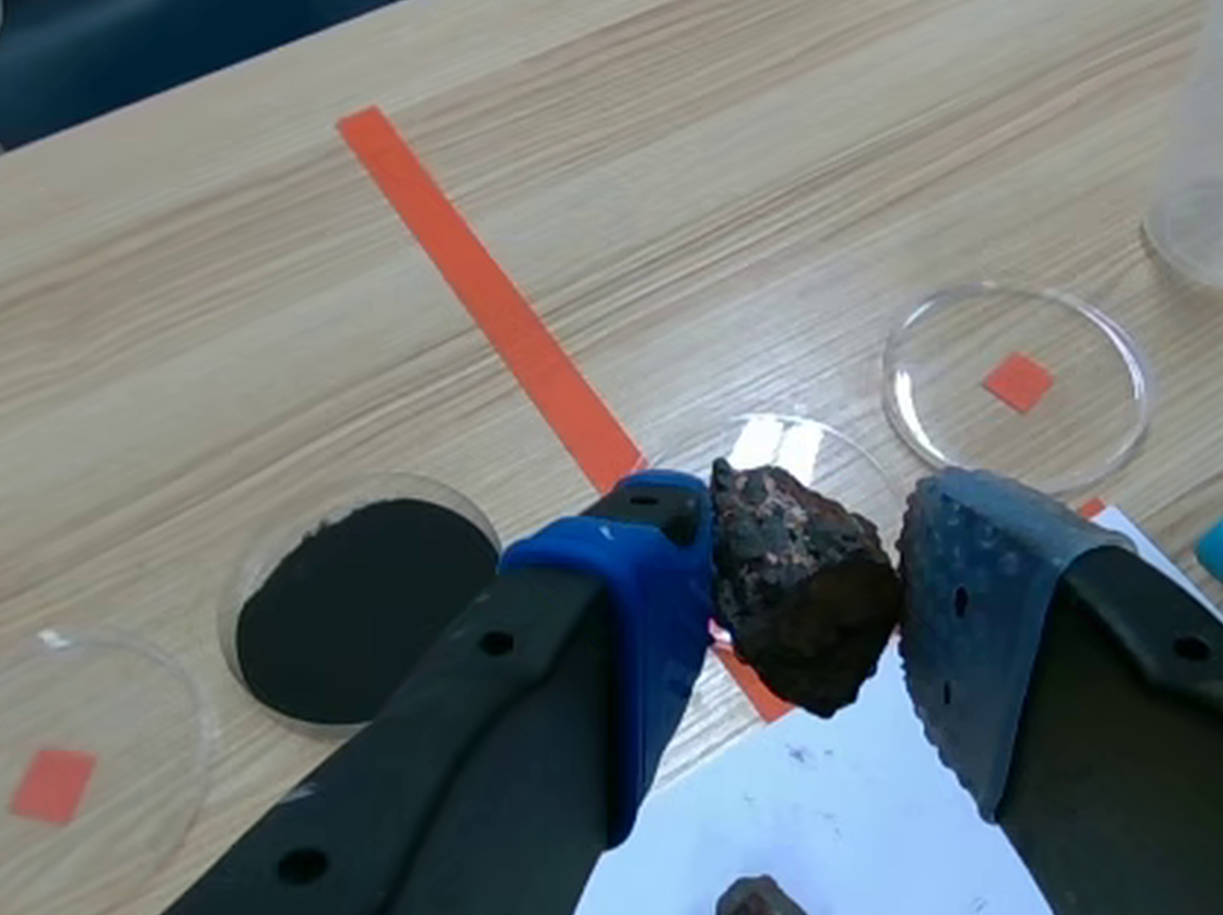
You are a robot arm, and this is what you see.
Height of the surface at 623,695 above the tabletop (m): 0.21
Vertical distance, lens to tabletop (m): 0.32
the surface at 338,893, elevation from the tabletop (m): 0.24
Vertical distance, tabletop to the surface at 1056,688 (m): 0.21
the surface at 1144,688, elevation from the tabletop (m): 0.23
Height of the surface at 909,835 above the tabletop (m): 0.00
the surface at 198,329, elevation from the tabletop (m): 0.00
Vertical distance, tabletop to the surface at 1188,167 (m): 0.04
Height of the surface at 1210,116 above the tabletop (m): 0.06
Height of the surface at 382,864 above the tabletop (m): 0.24
